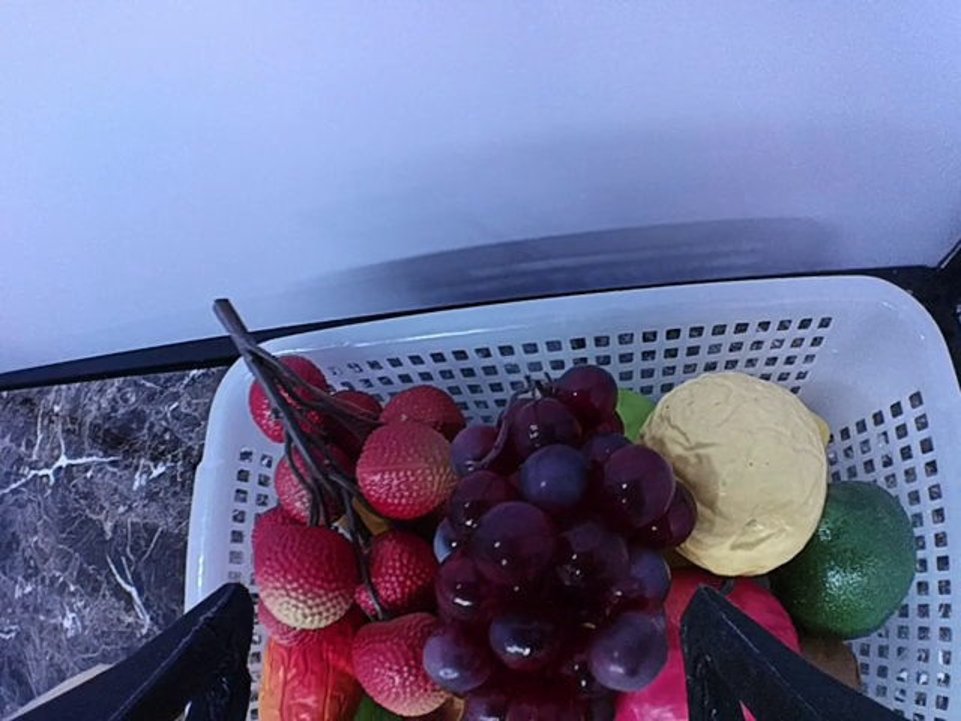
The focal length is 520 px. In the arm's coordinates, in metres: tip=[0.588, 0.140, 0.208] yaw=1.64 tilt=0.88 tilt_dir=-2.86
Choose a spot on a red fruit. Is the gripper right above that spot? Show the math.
Red fruit: pixel (406, 473)
Going straight down, the gripper lands at: (496, 612)
Gap right in the picture ≈ -0.038 m
Gap up in the picture ≈ 0.045 m
Picture right, in the arm's axes = (cos(yaw), sin(yaw)) = (cos(1.64), sin(1.64)) = (-0.069, 0.998)
Picture up, in the arm's axes = (-sin(yaw), cos(yaw)) = (-0.998, -0.069)
Move = gap right × picture right + gap up × picture up = -0.038 × (-0.069, 0.998) + 0.045 × (-0.998, -0.069) = (-0.042, -0.041) m
New position = tip + move = (0.588, 0.140) + (-0.042, -0.041) = (0.546, 0.099) m
Distance to move = √((-0.042)² + (-0.041)²) = 0.059 m
Lined up (within 0.02 m)? 0.059 ≥ 0.02, so no
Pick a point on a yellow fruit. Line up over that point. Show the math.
Yellow fruit: pixel (742, 443)
Going straight down, the gripper lands at: (496, 612)
Gap right in the picture ≈ 0.071 m
Gap up in the picture ≈ 0.042 m
Picture right, in the arm's axes = (cos(yaw), sin(yaw)) = (cos(1.64), sin(1.64)) = (-0.069, 0.998)
Picture up, in the arm's axes = (-sin(yaw), cos(yaw)) = (-0.998, -0.069)
Move = gap right × picture right + gap up × picture up = 0.071 × (-0.069, 0.998) + 0.042 × (-0.998, -0.069) = (-0.047, 0.068) m
New position = tip + move = (0.588, 0.140) + (-0.047, 0.068) = (0.541, 0.208) m
Distance to move = √((-0.047)² + 0.068²) = 0.083 m
Lined up already (within 0.02 m)? 0.083 ≥ 0.02, so no
